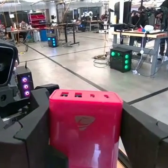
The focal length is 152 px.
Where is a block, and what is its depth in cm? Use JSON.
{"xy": [85, 126], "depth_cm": 9.1}
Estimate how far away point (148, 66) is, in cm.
348.9
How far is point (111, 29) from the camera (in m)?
3.954
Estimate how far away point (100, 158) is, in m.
0.094
